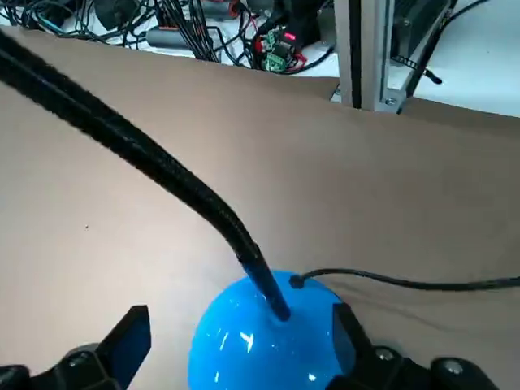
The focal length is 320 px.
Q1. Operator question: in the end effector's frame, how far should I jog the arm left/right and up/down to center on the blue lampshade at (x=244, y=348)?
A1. It's 0.2 inches left and 2.7 inches down.

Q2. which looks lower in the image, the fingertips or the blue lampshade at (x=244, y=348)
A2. The blue lampshade at (x=244, y=348) is lower in the image.

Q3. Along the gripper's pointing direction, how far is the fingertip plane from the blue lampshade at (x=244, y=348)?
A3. Around 2.8 inches to go.

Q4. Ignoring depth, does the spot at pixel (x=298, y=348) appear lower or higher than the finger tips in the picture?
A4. The spot at pixel (x=298, y=348) is lower in the picture.

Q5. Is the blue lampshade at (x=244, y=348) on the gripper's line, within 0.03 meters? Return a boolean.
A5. False

